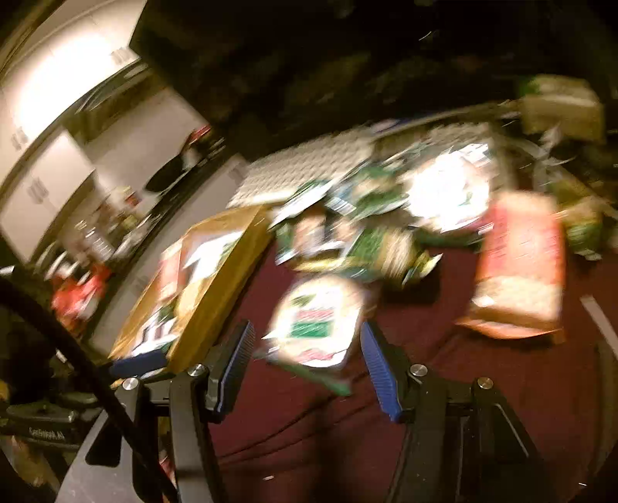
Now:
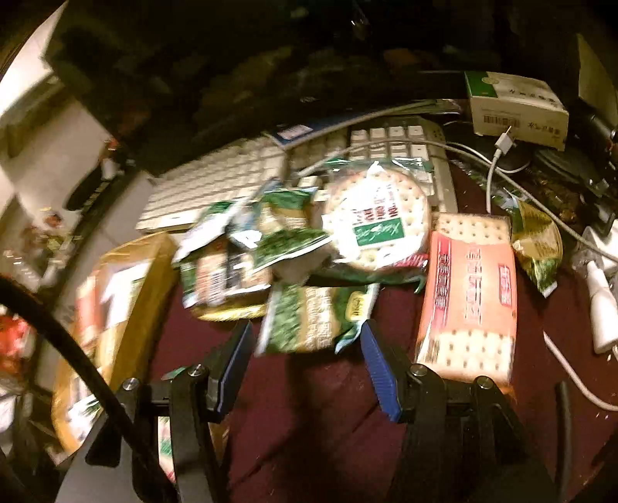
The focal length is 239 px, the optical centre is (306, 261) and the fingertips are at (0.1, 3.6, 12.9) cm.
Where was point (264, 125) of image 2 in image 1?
[354, 121]
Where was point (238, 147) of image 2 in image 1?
[331, 137]
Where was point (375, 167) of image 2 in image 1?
[451, 152]
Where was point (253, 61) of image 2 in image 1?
[335, 66]
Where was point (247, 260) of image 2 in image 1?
[343, 221]
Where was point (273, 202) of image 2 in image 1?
[367, 173]
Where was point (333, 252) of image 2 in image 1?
[415, 216]
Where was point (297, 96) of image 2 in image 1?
[379, 97]
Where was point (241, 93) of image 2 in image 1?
[325, 94]
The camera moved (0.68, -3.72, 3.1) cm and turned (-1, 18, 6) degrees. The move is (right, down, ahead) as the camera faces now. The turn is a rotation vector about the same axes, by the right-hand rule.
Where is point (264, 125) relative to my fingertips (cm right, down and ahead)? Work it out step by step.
Match in image 1: (354, 121)
Lens distortion: too large to triangulate
Depth: about 26.3 cm
Right of the camera: about -5.2 cm
Down from the camera: about -17.1 cm
Offset = (right, down, depth) - fingertips = (-5.2, -17.1, 26.3) - (0.1, 3.6, 12.9) = (-5.3, -20.7, 13.4) cm
Would the fingertips close on that exact spot? no
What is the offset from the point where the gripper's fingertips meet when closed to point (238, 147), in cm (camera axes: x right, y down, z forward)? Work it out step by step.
Match in image 1: (331, 137)
Lens distortion: noticeable, but triangulation still works here
With the camera's turn undone = (331, 137) rotated by (1, -18, -6) degrees = (241, 130)
Shift in y = 130 - 147 = -17 px
Pixels from centre = 130 - 261 = -131 px
Depth = (focal length * move down - pixels from centre * move ahead) / shift = (239 * (-3.72) - (-131) * 3.1) / (-17) = (-889.08 - (-406.1)) / (-17) = -482.98 / (-17) = 28.4 cm
Right of the camera: about -9.1 cm
Down from the camera: about -15.2 cm
Offset = (right, down, depth) - fingertips = (-9.1, -15.2, 28.4) - (0.1, 3.6, 12.9) = (-9.2, -18.8, 15.5) cm
Would the fingertips close on that exact spot? no
